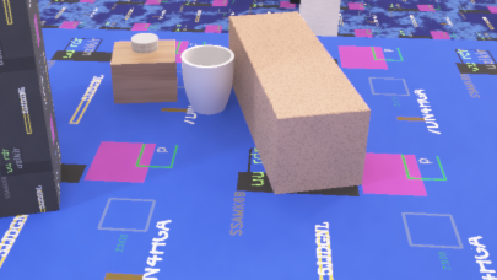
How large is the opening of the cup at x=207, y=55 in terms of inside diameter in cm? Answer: 4.7 cm.
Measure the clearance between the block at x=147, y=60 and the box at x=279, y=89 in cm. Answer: 5.8 cm.
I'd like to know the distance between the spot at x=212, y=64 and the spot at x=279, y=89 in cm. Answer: 14.2 cm.
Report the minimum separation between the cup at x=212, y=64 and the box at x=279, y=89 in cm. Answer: 0.6 cm.
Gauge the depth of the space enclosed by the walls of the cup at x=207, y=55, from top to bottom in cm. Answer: 5.3 cm.
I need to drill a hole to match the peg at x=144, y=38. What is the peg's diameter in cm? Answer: 2.8 cm.
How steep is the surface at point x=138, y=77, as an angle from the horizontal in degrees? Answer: 90 deg.
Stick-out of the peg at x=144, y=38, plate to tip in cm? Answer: 1.1 cm.
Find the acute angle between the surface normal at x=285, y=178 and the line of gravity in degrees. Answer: 90 deg.
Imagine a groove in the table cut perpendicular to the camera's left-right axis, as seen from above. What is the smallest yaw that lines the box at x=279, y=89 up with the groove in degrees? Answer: 12 deg.
